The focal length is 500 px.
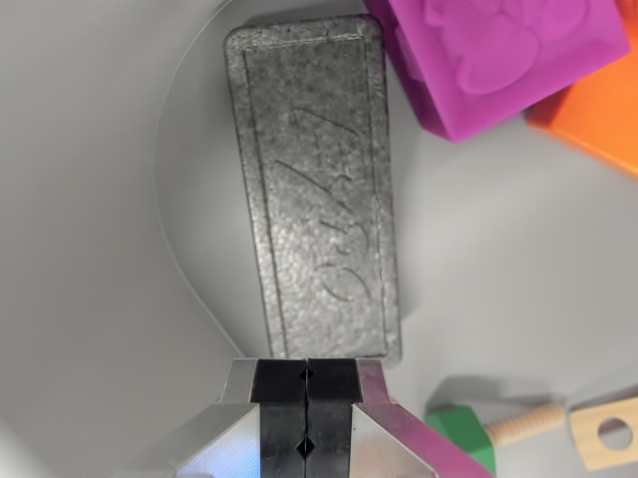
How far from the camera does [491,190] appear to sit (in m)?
0.202

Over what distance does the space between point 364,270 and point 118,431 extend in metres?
0.095

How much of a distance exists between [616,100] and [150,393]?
177mm

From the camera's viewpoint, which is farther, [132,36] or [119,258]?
[119,258]

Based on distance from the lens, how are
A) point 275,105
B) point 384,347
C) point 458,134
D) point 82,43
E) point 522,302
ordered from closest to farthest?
point 82,43 → point 458,134 → point 275,105 → point 384,347 → point 522,302

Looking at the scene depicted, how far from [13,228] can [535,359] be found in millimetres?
203

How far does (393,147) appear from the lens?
197mm

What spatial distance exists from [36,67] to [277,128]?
0.241 ft

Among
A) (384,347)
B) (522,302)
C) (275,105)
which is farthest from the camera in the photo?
(522,302)

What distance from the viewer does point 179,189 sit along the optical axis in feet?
0.636

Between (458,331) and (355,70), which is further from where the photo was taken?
(458,331)

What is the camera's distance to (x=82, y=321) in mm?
138

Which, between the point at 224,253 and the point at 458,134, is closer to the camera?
the point at 458,134

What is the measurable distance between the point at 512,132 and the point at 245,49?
10.5 centimetres

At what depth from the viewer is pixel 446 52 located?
0.461 feet

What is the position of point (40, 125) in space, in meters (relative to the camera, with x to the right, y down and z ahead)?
(-0.070, -0.028, 0.123)

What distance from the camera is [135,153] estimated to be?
0.567 ft

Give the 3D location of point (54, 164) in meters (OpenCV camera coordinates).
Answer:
(-0.071, -0.020, 0.132)

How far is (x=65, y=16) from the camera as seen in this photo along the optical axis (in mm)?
114

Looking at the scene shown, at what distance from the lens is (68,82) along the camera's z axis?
0.127 m

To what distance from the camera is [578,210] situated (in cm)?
20.4

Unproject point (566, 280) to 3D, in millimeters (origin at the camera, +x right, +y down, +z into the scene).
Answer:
(100, 17, 213)

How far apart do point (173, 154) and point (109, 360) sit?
0.082 meters
